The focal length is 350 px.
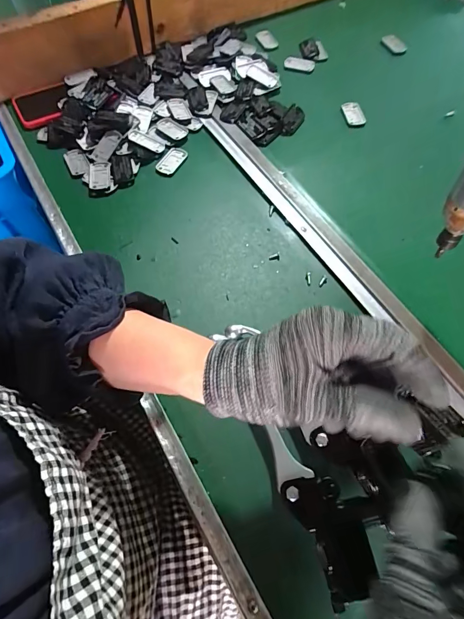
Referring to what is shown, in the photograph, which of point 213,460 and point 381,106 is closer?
point 213,460

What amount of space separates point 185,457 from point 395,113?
1.987ft

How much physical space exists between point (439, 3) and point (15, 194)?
89.7 centimetres

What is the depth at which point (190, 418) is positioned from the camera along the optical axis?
35.3 centimetres

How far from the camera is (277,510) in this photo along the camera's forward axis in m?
0.311

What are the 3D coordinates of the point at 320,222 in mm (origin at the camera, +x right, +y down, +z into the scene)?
(114, -113, 456)

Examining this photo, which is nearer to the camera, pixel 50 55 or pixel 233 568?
pixel 233 568

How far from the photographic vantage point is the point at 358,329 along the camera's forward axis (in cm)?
19.5

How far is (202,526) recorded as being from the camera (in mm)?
310

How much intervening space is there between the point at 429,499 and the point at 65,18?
28.42 inches

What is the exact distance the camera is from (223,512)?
317 mm

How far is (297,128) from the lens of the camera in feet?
1.785

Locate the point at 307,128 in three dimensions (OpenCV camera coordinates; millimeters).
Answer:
(119, -283, 553)

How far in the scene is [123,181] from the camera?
48.9cm

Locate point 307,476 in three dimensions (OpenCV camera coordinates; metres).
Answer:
(0.064, 0.143, 0.301)

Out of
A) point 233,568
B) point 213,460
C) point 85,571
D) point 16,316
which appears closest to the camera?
point 85,571

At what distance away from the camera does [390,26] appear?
0.676 metres

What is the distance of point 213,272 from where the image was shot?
429mm

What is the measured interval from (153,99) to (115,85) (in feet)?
0.220

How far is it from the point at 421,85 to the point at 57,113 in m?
0.589

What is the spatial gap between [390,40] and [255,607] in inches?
33.21

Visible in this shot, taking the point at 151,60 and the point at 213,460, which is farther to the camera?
the point at 151,60

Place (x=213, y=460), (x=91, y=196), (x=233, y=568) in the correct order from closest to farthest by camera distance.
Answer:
(x=233, y=568) → (x=213, y=460) → (x=91, y=196)
